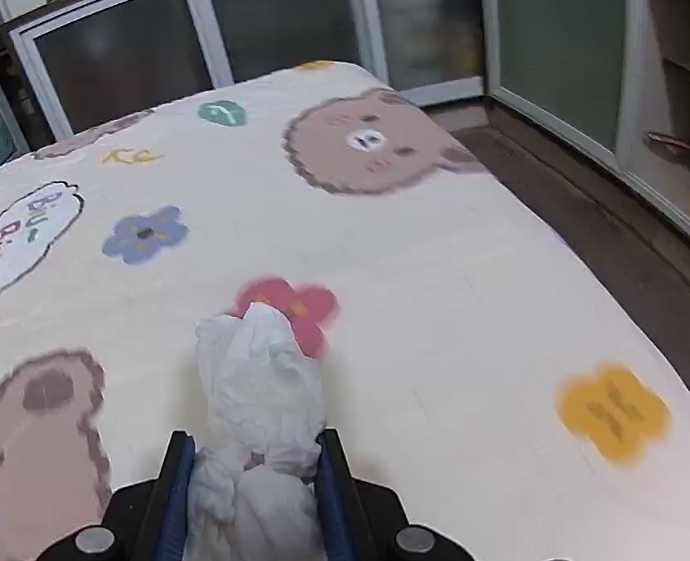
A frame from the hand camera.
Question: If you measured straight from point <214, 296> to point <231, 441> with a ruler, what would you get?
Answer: ~241 mm.

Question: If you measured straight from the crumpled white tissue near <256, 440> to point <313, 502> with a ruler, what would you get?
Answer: ~19 mm.

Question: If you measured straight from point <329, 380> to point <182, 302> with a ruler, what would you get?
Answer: ~129 mm.

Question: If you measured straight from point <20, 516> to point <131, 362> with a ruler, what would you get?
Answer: ~123 mm.

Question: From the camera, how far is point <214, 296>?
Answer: ~339 mm.

